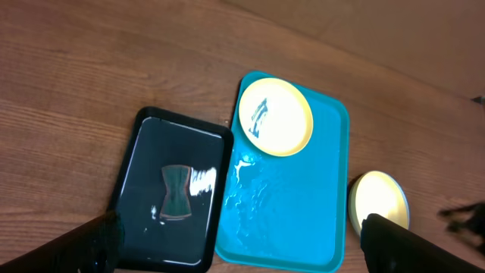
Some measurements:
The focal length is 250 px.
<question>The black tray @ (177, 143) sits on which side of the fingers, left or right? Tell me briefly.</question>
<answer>Left, I think.</answer>
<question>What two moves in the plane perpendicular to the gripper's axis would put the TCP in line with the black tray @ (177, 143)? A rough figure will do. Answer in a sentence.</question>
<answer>The gripper should go 13 cm left and 15 cm down.</answer>
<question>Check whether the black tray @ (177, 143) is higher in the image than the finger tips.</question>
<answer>Yes.</answer>
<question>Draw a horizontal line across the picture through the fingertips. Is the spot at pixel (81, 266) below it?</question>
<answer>Yes.</answer>
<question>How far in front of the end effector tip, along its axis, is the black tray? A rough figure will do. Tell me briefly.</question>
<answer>36 cm or so.</answer>
